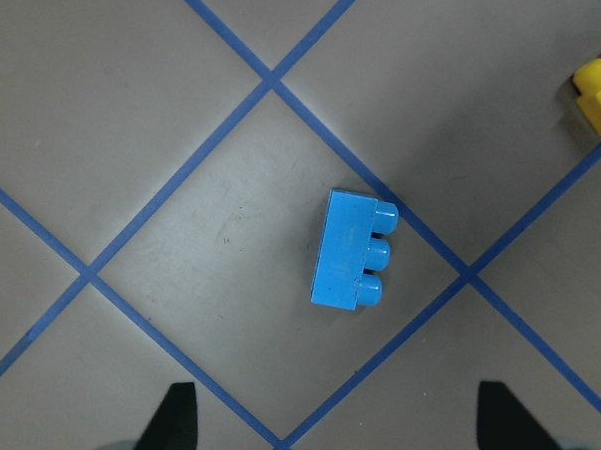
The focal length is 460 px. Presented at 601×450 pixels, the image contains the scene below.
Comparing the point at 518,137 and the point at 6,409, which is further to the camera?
the point at 6,409

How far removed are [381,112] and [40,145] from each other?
0.291 metres

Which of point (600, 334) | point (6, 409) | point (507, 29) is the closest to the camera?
point (507, 29)

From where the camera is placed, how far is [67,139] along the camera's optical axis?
1.297 feet

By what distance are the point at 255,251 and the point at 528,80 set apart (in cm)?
27.0

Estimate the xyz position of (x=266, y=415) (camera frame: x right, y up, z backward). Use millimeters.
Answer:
(-32, -178, -432)

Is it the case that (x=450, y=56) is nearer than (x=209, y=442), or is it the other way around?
(x=450, y=56)

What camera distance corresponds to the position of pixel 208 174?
0.397 meters

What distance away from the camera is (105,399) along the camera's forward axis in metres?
0.434

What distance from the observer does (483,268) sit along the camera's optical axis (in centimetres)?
40.4

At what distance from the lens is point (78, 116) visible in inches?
15.43

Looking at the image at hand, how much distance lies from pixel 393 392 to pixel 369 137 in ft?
0.763

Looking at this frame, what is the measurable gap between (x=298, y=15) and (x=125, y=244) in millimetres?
245

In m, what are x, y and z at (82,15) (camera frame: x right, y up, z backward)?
(-0.179, 0.172, -0.379)

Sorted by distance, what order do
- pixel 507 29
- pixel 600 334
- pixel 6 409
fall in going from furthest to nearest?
1. pixel 6 409
2. pixel 600 334
3. pixel 507 29

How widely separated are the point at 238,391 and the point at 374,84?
0.984 ft

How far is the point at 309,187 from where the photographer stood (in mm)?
397

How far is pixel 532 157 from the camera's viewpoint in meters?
0.388

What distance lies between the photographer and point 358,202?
366mm

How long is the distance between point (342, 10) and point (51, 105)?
10.06 inches

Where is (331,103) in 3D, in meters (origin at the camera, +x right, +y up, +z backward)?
(0.026, 0.102, -0.385)

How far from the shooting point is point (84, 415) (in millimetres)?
437
